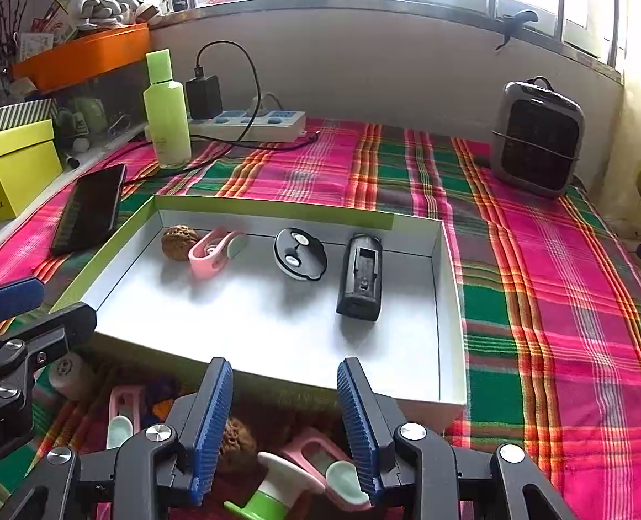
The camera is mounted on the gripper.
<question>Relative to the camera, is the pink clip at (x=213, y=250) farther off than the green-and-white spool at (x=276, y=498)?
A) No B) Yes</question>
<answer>B</answer>
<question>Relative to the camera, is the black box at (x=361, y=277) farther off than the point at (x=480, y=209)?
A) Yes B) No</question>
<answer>B</answer>
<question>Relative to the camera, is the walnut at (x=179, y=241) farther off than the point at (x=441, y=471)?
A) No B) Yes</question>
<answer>B</answer>
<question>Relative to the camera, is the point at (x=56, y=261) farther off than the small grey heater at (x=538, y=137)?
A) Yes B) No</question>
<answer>B</answer>
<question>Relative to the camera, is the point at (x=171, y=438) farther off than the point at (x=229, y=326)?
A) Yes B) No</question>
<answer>B</answer>
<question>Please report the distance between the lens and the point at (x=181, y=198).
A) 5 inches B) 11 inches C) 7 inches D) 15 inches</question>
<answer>B</answer>
